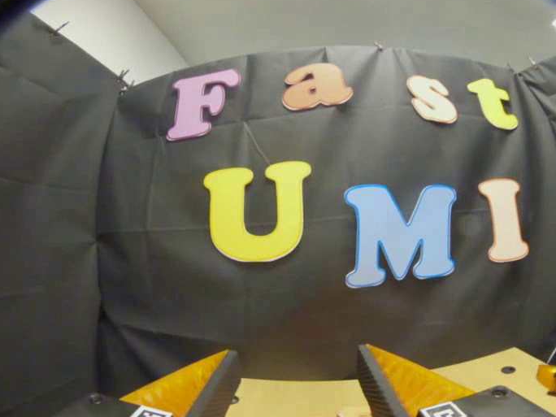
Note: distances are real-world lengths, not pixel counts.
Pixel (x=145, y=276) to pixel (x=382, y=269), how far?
Measured in 3D, the distance from pixel (x=145, y=276) to pixel (x=382, y=269) is 80.2 cm.
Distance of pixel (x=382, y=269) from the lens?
Looking through the camera, pixel (x=382, y=269) is about 70.7 cm away.
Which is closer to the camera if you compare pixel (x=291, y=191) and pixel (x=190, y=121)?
Between pixel (x=291, y=191) and pixel (x=190, y=121), the one that comes first in depth is pixel (x=291, y=191).
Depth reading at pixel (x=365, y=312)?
Pixel (x=365, y=312) has a depth from the camera of 68.7 cm.
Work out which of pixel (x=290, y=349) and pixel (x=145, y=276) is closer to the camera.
Between pixel (x=290, y=349) and pixel (x=145, y=276), the one more in the foreground is pixel (x=290, y=349).
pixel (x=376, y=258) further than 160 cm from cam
no
